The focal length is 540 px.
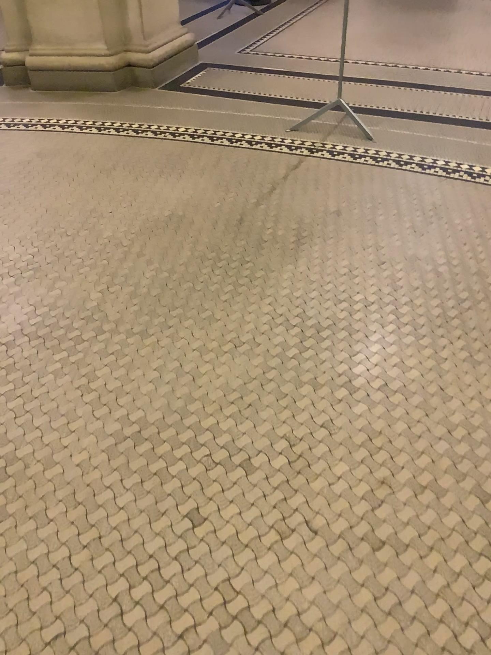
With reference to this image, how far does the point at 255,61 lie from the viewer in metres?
4.52

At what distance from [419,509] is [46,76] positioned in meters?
4.04

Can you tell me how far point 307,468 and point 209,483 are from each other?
268 mm

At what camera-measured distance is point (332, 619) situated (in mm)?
1189

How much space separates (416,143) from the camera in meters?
3.18

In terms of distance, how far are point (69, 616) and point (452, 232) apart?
2064 mm

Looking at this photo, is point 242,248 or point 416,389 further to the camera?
point 242,248

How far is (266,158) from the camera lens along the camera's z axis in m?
3.05

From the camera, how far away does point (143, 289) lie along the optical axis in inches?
83.9

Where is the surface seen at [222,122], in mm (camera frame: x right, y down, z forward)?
(-142, -1275, 3500)

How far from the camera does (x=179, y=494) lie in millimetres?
1435

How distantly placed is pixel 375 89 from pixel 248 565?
11.7ft

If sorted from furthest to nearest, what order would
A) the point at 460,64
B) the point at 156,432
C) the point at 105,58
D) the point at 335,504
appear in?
the point at 460,64 → the point at 105,58 → the point at 156,432 → the point at 335,504

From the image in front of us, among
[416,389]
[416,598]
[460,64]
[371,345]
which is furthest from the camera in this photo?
[460,64]

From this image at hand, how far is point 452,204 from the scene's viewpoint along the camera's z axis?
2602 mm

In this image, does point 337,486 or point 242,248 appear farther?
point 242,248

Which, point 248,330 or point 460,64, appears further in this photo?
point 460,64

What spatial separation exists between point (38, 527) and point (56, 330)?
0.78 meters

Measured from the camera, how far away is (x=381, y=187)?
9.06 ft

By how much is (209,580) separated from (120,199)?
196cm

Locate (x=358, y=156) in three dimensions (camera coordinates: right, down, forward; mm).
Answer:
(638, -923, 3045)

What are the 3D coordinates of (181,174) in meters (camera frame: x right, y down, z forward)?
(-0.34, -0.79, 2.93)

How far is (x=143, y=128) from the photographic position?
136 inches
